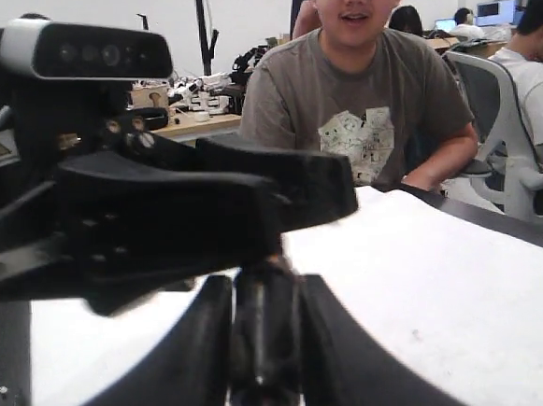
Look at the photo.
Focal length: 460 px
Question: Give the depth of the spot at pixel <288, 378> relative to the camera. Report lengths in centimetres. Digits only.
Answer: 10.5

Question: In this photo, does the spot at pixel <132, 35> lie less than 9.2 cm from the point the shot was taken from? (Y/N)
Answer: N.

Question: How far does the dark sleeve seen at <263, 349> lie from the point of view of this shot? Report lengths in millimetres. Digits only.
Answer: 105

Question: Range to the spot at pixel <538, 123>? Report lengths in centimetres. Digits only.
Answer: 154.6

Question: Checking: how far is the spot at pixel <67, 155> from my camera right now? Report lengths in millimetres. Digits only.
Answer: 202

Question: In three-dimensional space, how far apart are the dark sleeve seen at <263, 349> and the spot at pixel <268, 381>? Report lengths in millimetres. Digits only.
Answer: 7

